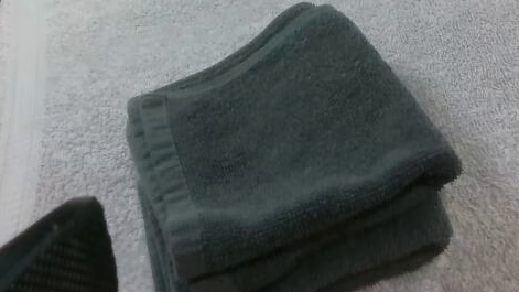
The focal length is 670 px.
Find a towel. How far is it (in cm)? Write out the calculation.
Position in the image: (292, 152)
Opposite edges: (146, 216), (418, 106)
Size in pixels = √((418 - 146)² + (216 - 106)²) = 293 px
Physical size ≈ 15.1 cm
Distance from the camera = focal length · physical size / size in pixels = 670 · 15.1 / 293 = 34.5 cm
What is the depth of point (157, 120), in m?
0.375
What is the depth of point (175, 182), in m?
0.341
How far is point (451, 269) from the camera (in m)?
0.331
